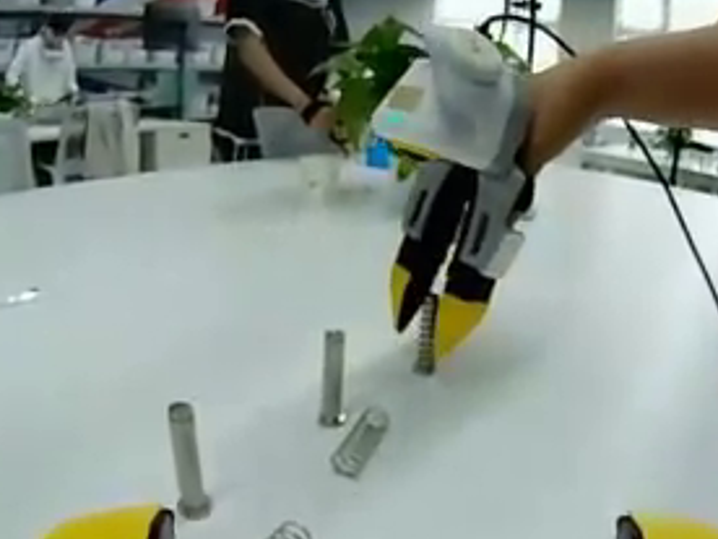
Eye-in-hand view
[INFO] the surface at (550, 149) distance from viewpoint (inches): 12.2
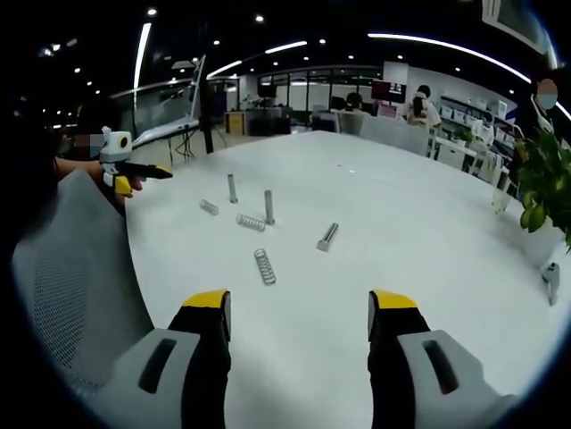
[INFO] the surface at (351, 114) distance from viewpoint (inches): 76.6
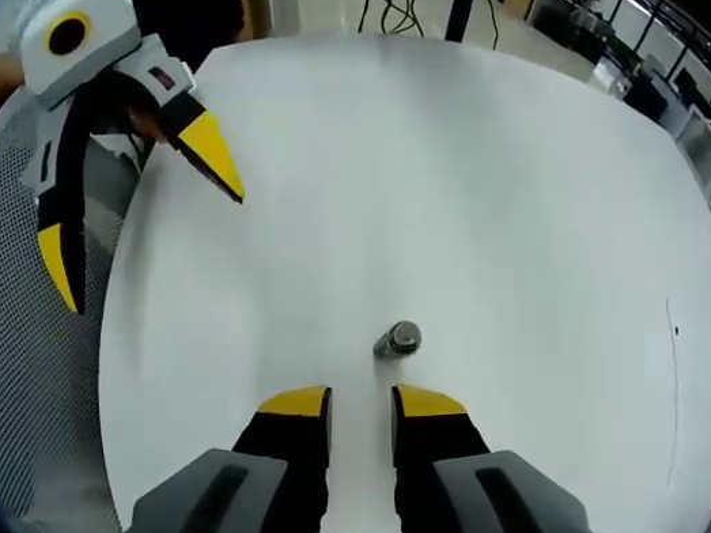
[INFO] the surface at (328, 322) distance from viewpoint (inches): 6.7
